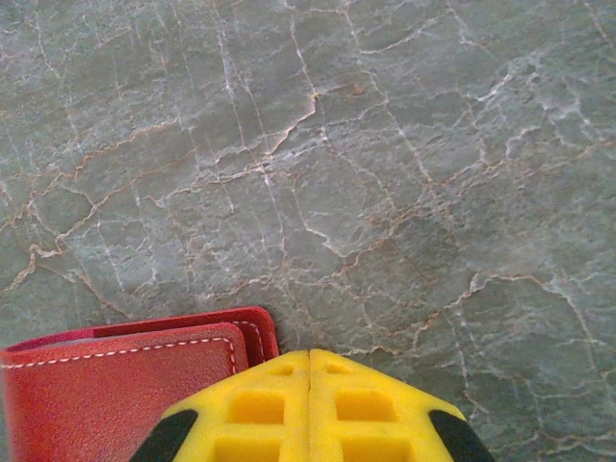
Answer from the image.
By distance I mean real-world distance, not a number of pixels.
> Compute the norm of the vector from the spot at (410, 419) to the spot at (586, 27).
Looks like 3.4 in.
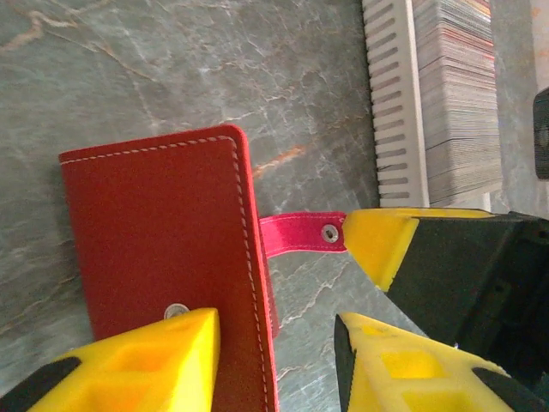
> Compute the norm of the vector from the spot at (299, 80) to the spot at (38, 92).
Looks like 5.3 in.
